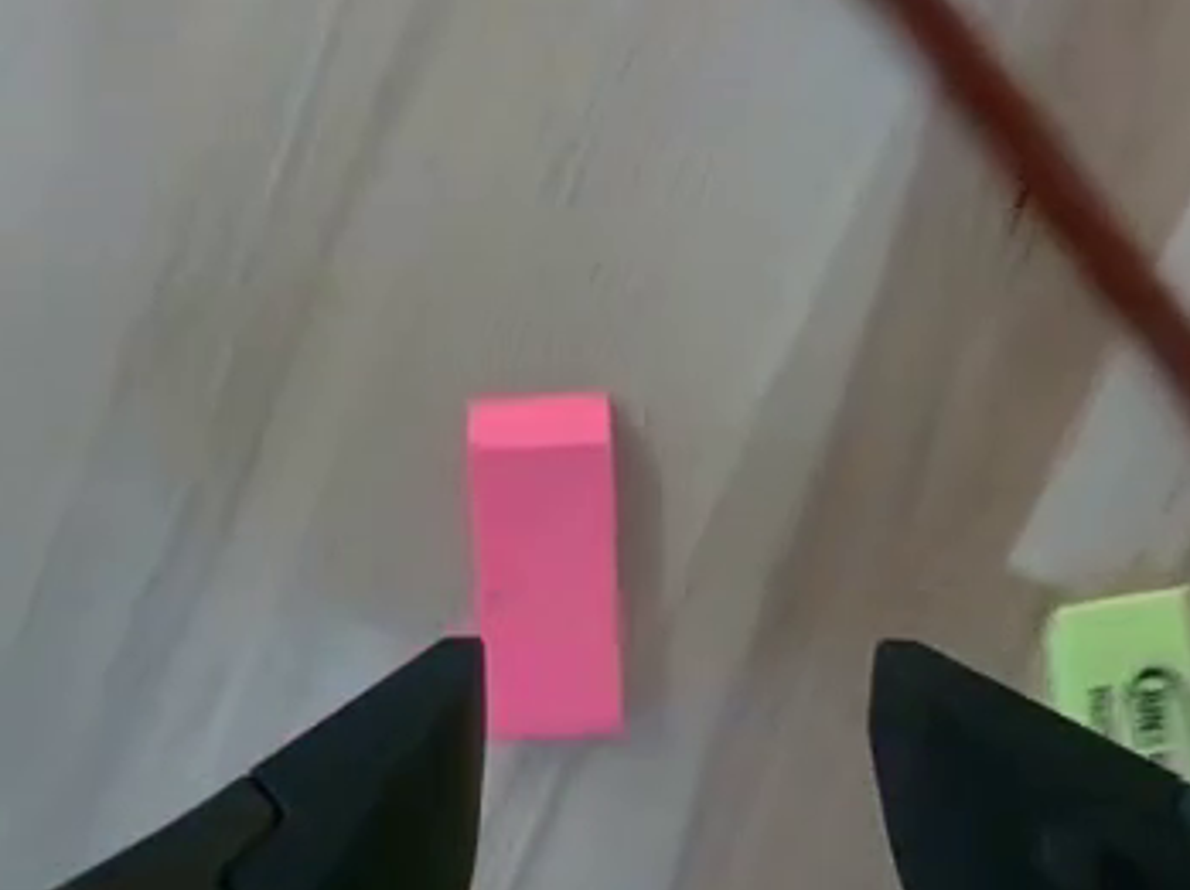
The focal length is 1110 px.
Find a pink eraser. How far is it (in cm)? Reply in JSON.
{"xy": [540, 438], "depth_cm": 15.8}
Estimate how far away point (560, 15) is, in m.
0.15
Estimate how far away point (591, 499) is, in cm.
15.9
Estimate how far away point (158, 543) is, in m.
0.16
